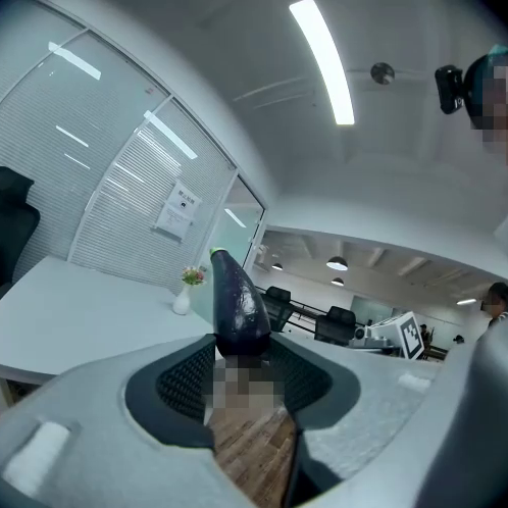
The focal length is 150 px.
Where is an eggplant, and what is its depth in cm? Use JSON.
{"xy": [236, 303], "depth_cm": 11.2}
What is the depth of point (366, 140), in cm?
173.9
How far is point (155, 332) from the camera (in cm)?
59.0
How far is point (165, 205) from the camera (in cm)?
125.9
